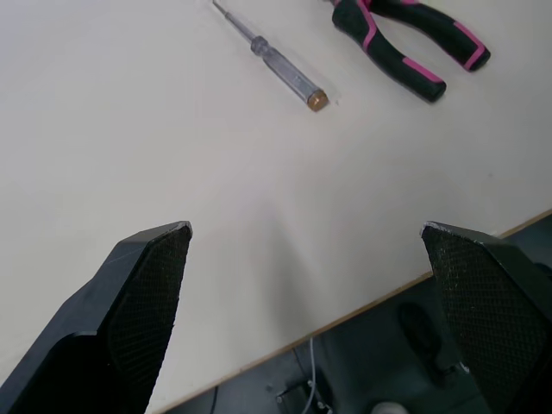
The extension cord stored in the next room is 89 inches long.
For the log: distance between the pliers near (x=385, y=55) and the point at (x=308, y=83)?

Roughly 2.0 inches.

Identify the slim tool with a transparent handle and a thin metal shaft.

It is a screwdriver with a clear handle.

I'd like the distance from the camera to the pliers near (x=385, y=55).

I'd say 8.2 inches.

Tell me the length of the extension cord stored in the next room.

The extension cord is 89 inches long.

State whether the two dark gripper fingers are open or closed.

Open

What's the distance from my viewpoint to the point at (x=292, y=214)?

About 7.3 inches.

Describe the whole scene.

A pale tabletop holds a clear-handled screwdriver and part of a pair of pliers with dark and pink handles. Two dark gripper fingers reach in from the lower corners. Beyond the table's edge, some cables and dark objects can be seen on the floor.

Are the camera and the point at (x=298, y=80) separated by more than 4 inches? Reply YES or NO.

YES

